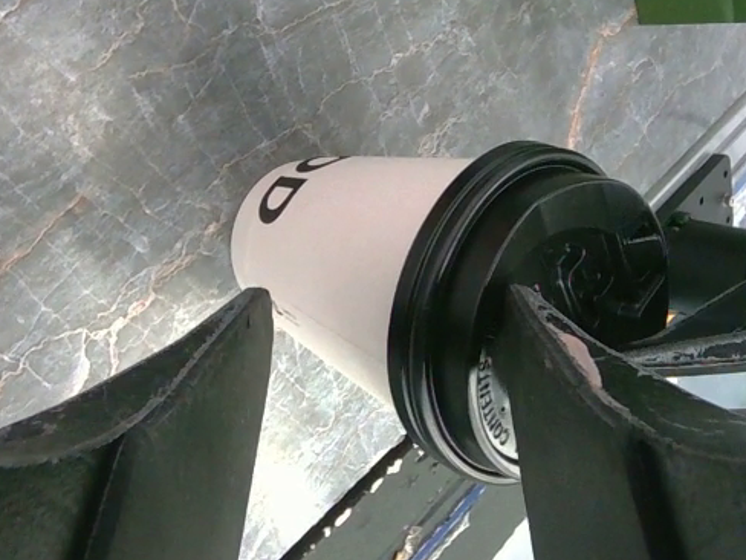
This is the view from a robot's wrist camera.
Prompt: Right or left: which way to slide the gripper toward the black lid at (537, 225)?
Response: right

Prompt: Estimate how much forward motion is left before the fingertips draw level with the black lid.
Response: 0.014 m

